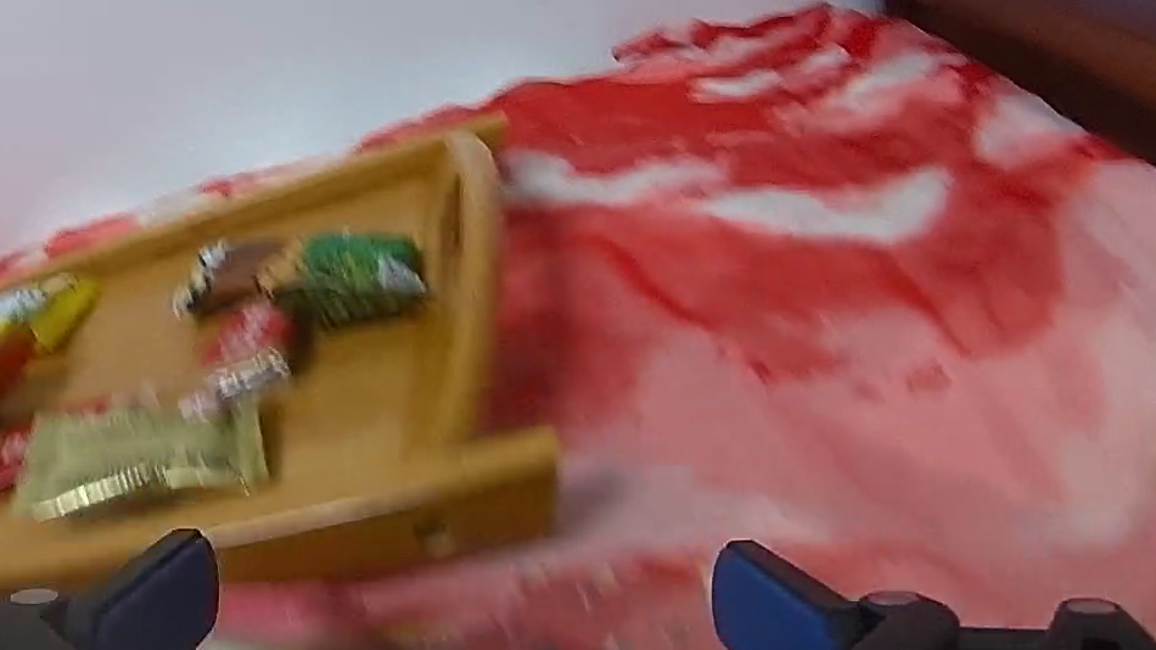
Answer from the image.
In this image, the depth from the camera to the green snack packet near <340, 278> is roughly 28.6 centimetres.
